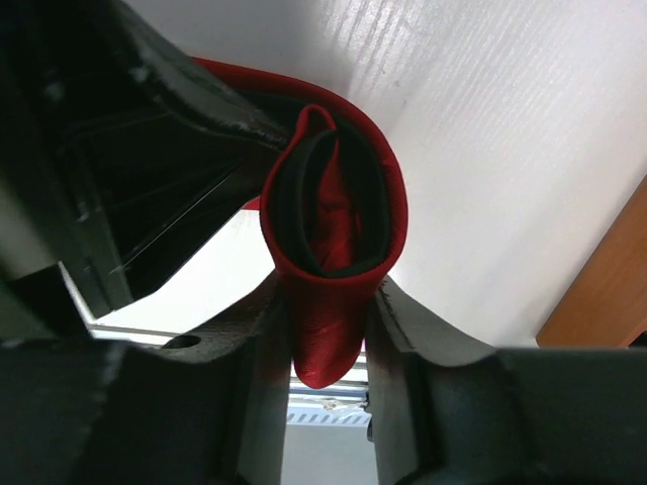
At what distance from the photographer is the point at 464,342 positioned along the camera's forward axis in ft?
0.26

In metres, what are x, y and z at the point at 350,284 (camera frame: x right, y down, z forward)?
(0.005, 0.012, 0.112)

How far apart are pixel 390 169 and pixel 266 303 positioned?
6.2 cm

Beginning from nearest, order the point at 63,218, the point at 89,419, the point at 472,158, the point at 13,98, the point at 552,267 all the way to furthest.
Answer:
the point at 89,419, the point at 13,98, the point at 63,218, the point at 472,158, the point at 552,267

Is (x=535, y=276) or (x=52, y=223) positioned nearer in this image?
(x=52, y=223)

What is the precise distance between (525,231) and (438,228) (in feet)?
0.19

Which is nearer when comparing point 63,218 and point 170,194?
point 63,218

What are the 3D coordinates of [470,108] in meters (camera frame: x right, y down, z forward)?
(0.064, -0.061, 0.181)

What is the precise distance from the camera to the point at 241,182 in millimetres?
141

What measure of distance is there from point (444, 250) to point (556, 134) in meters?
0.09

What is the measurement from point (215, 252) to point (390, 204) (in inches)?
5.01

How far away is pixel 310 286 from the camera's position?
0.369ft

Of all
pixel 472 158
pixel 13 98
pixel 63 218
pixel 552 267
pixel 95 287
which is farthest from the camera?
pixel 552 267

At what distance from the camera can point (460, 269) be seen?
0.831 feet

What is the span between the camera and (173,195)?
119mm

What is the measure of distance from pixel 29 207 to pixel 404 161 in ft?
0.52

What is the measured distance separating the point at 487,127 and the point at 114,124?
165mm

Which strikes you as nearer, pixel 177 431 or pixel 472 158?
pixel 177 431

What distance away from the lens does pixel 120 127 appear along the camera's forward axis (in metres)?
0.09

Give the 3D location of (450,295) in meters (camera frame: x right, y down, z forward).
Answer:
(0.082, 0.038, 0.269)

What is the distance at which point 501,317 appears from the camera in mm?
294

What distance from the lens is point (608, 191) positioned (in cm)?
22.4

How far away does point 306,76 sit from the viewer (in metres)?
0.16
